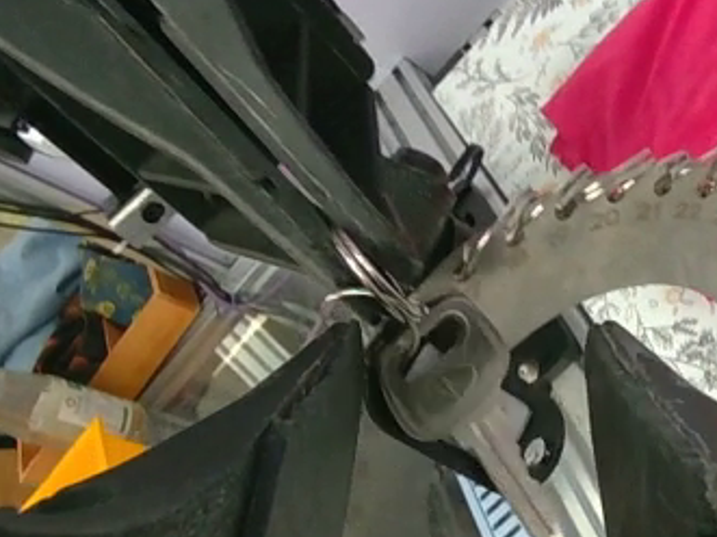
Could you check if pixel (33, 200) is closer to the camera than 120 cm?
yes

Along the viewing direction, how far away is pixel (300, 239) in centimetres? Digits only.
15.1

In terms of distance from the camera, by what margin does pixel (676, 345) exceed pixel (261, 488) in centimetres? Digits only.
37.7

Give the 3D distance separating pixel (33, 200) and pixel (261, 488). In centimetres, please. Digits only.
76.0

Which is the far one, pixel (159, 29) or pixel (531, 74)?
pixel (531, 74)

